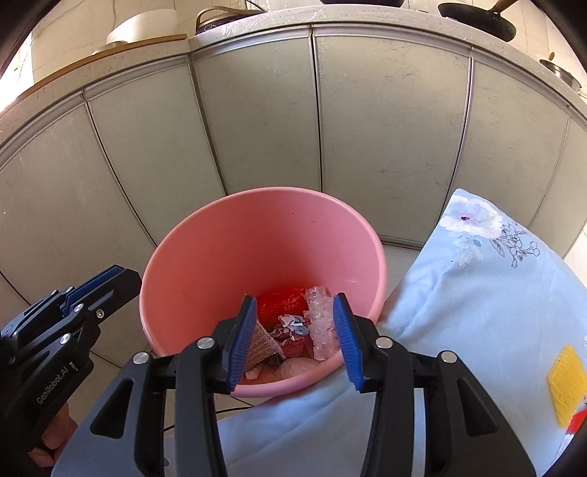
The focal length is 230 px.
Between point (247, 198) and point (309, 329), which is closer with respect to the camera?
point (247, 198)

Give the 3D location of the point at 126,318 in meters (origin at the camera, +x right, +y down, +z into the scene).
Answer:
(-0.457, 0.209, 0.466)

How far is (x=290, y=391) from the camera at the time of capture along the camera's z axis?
4.47 inches

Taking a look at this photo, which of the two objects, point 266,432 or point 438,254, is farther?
point 438,254

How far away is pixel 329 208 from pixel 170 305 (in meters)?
0.200

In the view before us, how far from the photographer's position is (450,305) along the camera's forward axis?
0.144m

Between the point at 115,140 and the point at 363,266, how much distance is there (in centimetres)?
57.3

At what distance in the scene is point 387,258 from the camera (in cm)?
75.9

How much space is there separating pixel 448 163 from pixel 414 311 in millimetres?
564

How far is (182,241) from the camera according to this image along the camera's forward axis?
0.235 metres

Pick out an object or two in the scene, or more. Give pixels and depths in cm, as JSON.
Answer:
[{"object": "floral cloth", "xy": [477, 294], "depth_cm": 14.7}, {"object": "bucket", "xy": [220, 257], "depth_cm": 28.1}]

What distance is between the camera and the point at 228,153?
72.3cm

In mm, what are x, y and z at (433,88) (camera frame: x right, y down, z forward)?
(340, -373, 377)

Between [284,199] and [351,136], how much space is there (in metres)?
0.409

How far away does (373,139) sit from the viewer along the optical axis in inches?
21.38

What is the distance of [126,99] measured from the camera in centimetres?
34.7

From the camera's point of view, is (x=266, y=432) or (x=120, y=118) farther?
(x=120, y=118)

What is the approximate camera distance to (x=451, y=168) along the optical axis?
50.5 centimetres
